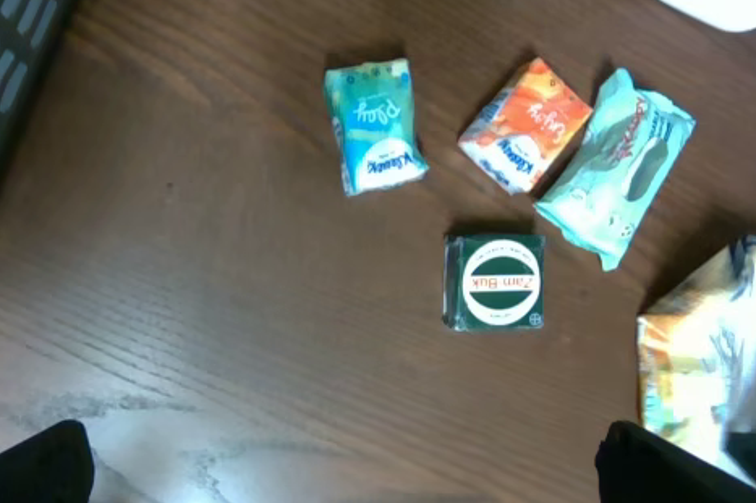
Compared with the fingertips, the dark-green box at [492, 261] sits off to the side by 98mm to the right.
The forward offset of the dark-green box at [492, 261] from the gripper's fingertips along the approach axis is 237mm.
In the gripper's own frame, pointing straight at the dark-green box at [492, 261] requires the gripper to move down.
